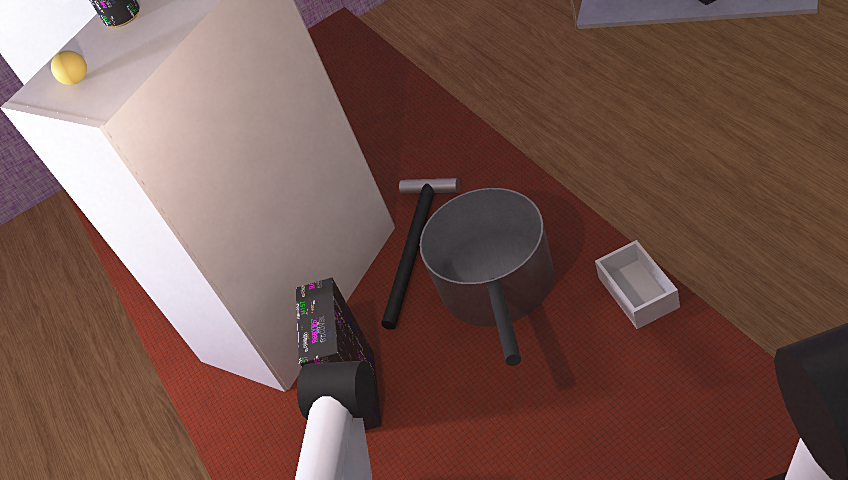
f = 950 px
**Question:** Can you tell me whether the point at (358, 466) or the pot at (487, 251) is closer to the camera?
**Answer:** the point at (358, 466)

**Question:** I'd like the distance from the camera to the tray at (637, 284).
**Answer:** 4.9ft

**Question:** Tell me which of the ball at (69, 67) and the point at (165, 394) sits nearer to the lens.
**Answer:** the ball at (69, 67)

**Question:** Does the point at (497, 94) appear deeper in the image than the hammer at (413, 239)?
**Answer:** yes

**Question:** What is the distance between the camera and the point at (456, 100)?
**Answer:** 6.3ft

